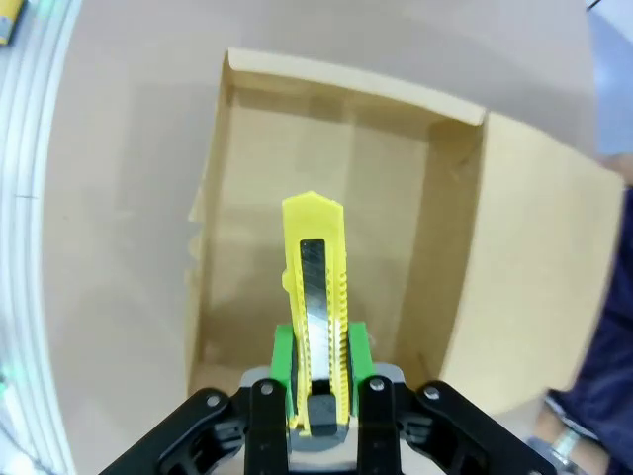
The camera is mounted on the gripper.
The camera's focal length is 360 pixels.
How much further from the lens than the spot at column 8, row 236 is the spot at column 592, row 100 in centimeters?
Approx. 9.4 cm.

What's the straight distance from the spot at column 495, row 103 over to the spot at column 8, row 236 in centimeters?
Approx. 49.1 cm.

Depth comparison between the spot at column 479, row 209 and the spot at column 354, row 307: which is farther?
The spot at column 354, row 307.

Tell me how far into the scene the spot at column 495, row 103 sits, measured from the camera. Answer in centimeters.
Approx. 31.2 cm.

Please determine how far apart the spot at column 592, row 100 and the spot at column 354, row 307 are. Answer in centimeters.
Approx. 40.6 cm.

